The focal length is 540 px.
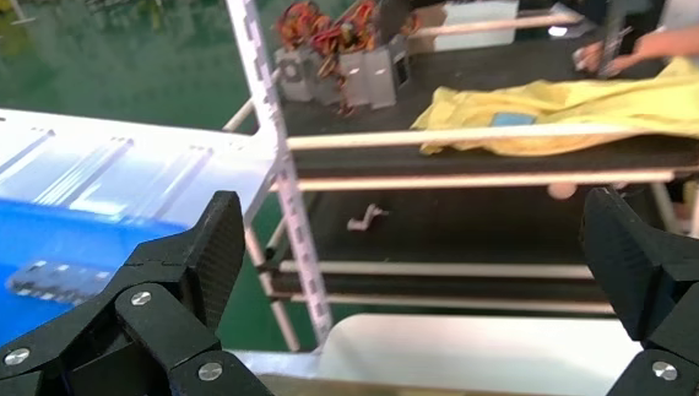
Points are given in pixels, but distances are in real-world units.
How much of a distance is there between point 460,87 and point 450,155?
324 mm

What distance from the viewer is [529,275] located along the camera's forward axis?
1400 mm

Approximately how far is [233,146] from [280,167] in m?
0.072

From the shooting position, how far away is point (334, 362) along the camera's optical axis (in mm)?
757

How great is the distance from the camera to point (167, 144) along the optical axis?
0.699 metres

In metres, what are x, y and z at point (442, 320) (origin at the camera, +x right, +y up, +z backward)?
(0.141, -0.185, -0.807)

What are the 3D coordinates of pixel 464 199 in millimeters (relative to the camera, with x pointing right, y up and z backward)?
(372, -3, -1706)

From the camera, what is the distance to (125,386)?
10.8 cm

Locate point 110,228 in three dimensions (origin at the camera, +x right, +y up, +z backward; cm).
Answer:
(-20.8, -2.6, -48.0)

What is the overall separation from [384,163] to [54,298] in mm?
830

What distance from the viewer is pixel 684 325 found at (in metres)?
0.093

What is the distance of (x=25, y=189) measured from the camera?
63.3 centimetres

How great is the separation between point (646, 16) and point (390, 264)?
1.216m

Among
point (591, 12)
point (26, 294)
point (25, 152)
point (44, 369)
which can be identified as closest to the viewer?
point (44, 369)

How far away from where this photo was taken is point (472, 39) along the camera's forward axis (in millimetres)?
1742

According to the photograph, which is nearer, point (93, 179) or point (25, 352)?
point (25, 352)

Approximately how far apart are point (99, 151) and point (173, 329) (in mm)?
671

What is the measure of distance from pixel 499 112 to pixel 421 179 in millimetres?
250

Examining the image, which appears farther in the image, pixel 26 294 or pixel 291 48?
pixel 291 48

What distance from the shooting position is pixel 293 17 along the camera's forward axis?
1.395m

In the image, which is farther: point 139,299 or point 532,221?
point 532,221

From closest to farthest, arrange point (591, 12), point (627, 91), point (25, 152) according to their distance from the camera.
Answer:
point (591, 12)
point (25, 152)
point (627, 91)

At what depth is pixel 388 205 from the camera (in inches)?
66.79
